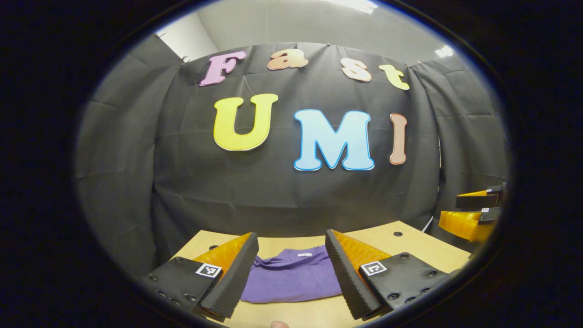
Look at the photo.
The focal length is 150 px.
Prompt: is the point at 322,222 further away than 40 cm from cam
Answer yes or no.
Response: yes

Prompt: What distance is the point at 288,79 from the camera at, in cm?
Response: 69.7 cm, roughly.

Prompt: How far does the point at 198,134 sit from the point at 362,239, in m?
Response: They're about 1.088 m apart.

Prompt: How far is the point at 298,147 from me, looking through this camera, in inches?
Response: Close to 26.8 in.

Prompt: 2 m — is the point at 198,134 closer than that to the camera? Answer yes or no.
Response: yes

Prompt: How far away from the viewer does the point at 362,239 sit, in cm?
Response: Approximately 58.8 cm.

